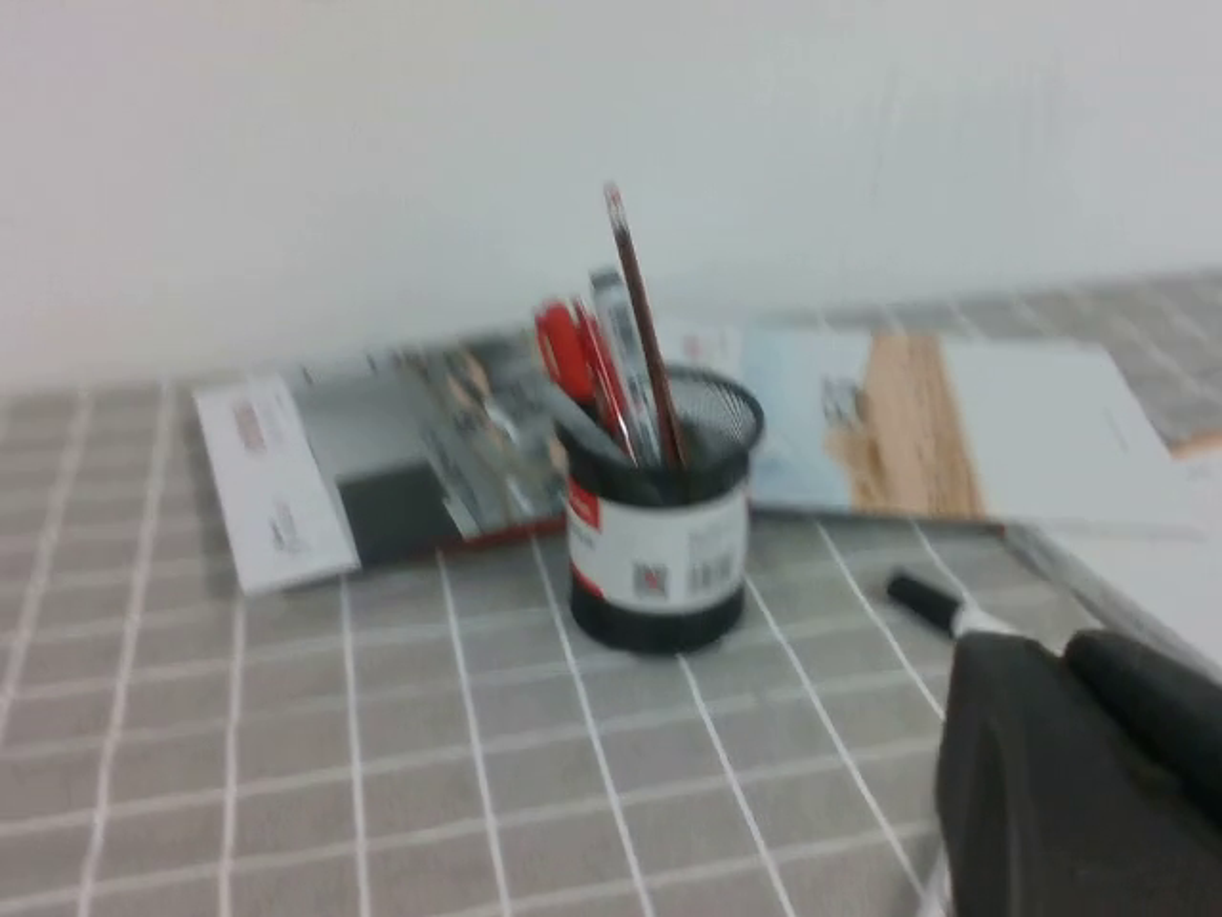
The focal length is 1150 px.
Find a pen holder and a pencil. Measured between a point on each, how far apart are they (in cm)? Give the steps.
Pen holder: pixel (655, 533), depth ≈ 48.2 cm
Pencil: pixel (669, 425), depth ≈ 50.7 cm
Offset in the image plane ≈ 4.7 cm
Depth offset = 50.7 - 48.2 = 2.5 cm
Distance = sqrt(offset in the image plane^2 + depth offset^2) = sqrt(4.7^2 + 2.5^2) = 5.3 cm
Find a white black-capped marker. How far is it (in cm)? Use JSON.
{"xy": [936, 606], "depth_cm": 52.9}
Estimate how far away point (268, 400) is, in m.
0.694
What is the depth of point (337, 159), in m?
0.688
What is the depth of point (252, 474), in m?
0.621
